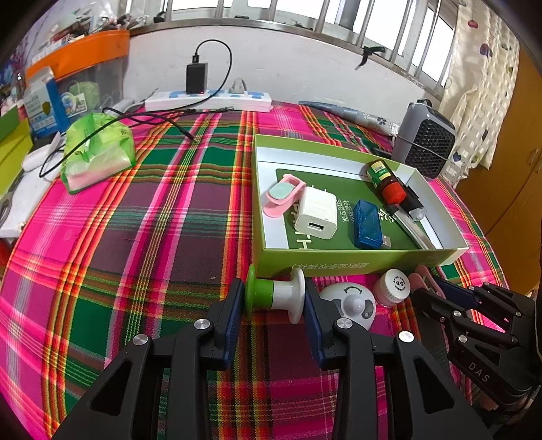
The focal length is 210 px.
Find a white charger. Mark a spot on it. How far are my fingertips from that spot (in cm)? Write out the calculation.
Where the fingertips would meet: pixel (270, 284), depth ~ 13.1 cm
White charger: pixel (316, 213), depth ~ 16.0 cm
Forward = object depth - fingertip depth = 16.0 - 13.1 = 2.9 cm
Right of the fingertips ~ 3.7 cm
Down from the fingertips ~ -4.8 cm
Distance = sqrt(forward**2 + right**2 + down**2) = sqrt(2.9**2 + 3.7**2 + (-4.8)**2) = 6.7 cm
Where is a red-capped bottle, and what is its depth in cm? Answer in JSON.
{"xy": [386, 180], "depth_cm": 21.3}
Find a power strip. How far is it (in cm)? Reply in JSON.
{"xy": [212, 102], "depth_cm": 32.8}
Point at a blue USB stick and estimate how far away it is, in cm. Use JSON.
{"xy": [367, 223], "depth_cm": 17.4}
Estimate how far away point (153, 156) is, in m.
0.212
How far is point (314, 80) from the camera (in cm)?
48.8
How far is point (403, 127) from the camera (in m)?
0.254
